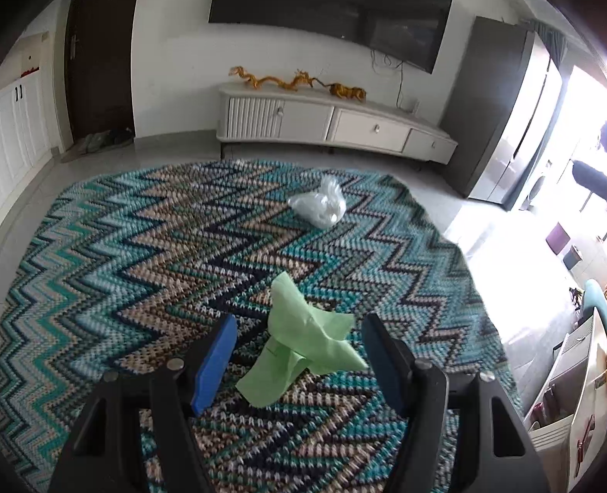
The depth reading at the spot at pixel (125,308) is 0.148 meters.
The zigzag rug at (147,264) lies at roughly 0.179 meters from the camera.
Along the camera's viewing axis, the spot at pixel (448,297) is 0.219 meters out.
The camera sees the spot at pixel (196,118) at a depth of 1.228 meters.
